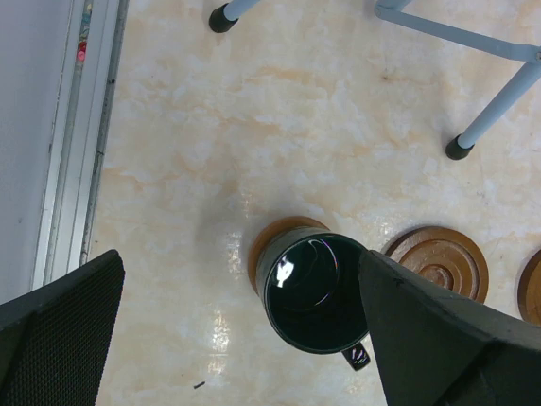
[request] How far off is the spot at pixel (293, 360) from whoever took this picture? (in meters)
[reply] 0.391 meters
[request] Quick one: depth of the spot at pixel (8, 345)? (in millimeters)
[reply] 71 millimeters
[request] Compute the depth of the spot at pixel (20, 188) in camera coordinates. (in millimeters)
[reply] 347 millimeters
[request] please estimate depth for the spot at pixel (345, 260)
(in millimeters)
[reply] 350 millimeters
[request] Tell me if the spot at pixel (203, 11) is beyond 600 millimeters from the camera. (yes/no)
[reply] no
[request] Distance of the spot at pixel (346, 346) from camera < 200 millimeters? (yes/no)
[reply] no
